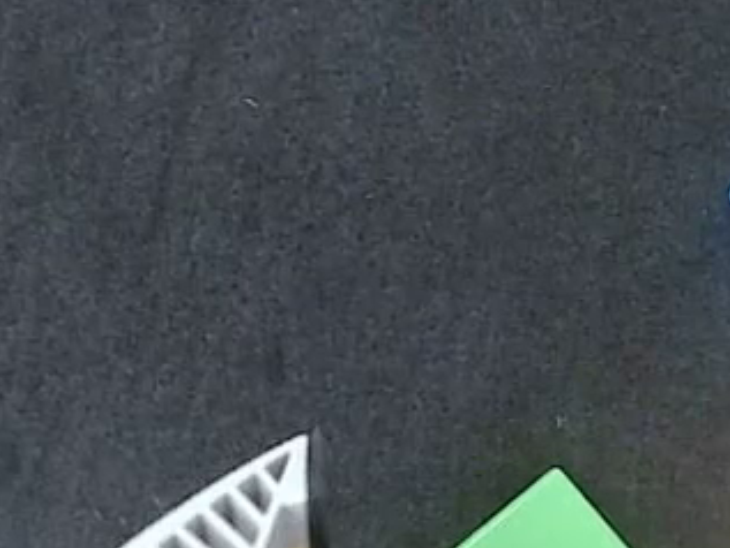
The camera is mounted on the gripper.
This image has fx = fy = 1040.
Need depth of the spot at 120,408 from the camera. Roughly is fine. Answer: 18 cm.
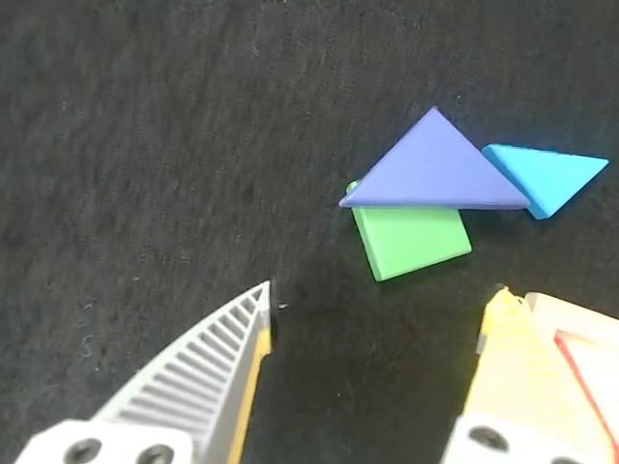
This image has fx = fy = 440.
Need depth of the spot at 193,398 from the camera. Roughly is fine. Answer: 9 cm.
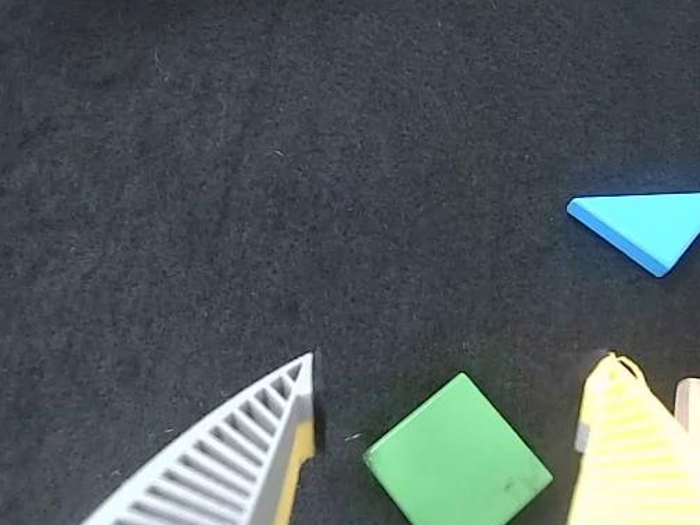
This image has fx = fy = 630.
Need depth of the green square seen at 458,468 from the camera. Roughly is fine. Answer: 16 cm.
